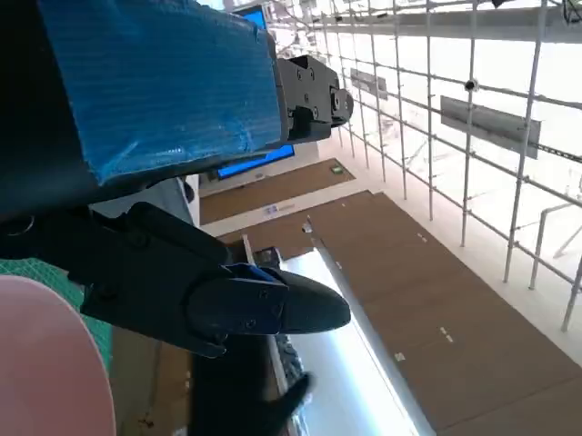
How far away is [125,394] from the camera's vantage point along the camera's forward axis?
6.619ft

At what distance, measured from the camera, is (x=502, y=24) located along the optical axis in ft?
8.02

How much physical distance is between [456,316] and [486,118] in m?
1.69

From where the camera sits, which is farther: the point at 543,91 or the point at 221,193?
the point at 221,193

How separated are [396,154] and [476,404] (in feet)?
10.12

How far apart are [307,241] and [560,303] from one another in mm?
1985

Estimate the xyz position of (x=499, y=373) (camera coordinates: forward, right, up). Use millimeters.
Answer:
(1983, 1179, -864)

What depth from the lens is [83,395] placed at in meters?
0.31

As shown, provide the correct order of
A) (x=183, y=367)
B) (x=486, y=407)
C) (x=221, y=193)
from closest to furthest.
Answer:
(x=486, y=407)
(x=183, y=367)
(x=221, y=193)

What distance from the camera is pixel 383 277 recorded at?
2778 millimetres

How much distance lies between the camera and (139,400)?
2.18 metres

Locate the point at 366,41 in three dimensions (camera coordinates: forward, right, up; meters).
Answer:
(4.312, 0.938, 2.180)

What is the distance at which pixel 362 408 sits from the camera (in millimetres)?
2099

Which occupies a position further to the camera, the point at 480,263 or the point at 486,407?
the point at 480,263

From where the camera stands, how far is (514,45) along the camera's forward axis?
8.321 feet

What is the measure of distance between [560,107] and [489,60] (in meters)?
0.70

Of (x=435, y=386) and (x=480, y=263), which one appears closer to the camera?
(x=435, y=386)

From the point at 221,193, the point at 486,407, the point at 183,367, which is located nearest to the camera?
the point at 486,407

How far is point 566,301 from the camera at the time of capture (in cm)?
251.0

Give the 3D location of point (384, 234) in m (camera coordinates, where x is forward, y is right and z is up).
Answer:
(3.240, 0.857, -0.132)

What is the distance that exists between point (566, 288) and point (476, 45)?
78.53 inches

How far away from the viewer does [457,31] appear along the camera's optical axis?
2870mm

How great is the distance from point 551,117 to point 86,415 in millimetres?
3015
